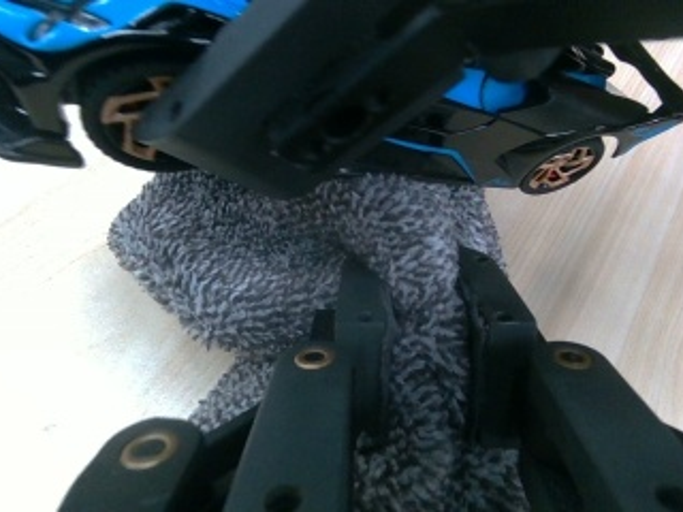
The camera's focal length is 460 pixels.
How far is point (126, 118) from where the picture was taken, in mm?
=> 63
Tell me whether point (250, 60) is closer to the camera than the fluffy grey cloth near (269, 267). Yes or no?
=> yes
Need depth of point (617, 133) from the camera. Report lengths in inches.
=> 4.2
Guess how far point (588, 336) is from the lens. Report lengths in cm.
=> 16.3
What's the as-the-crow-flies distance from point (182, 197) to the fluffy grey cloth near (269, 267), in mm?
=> 27
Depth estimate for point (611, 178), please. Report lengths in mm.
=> 201
